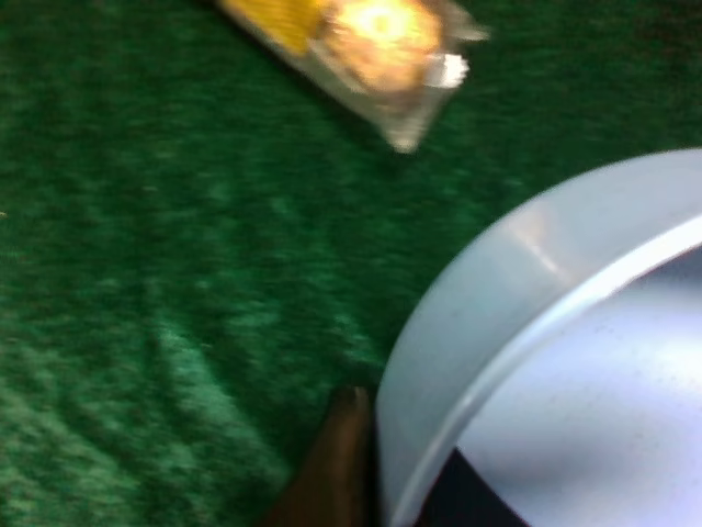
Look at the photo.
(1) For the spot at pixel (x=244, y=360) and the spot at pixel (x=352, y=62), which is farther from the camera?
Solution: The spot at pixel (x=244, y=360).
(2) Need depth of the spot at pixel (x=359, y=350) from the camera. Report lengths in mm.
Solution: 261 mm.
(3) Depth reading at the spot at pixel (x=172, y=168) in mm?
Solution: 247 mm.
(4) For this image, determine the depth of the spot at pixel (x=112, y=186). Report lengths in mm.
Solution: 248 mm.
